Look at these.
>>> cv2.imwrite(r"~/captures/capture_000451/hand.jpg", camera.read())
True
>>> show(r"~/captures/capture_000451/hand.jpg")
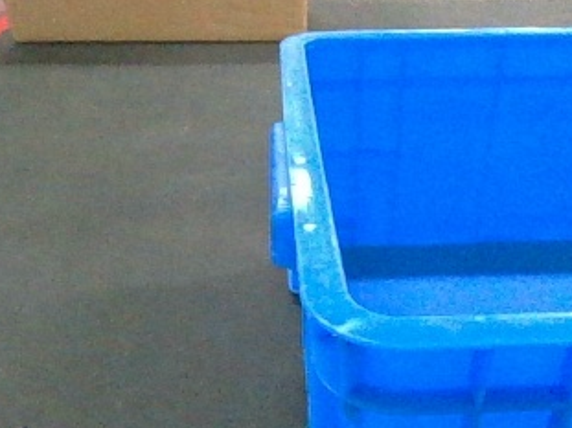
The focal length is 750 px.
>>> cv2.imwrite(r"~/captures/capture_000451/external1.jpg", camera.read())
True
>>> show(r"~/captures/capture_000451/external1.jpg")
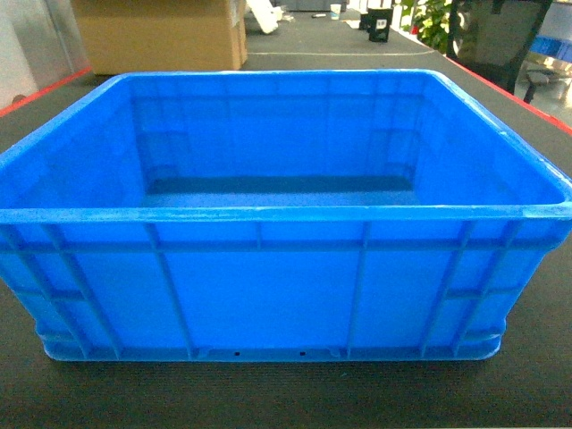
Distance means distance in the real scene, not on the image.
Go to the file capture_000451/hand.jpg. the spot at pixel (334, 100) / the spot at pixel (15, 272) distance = 27.3 centimeters.
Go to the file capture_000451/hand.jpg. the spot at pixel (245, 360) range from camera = 46.3 centimeters.
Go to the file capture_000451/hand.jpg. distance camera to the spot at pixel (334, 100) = 50.2 centimeters.
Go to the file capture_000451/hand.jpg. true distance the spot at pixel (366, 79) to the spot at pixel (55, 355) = 26.8 centimeters.
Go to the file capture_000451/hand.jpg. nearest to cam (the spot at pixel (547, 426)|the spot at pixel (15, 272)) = The spot at pixel (547, 426).
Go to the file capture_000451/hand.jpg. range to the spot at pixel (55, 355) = 47.0 centimeters.
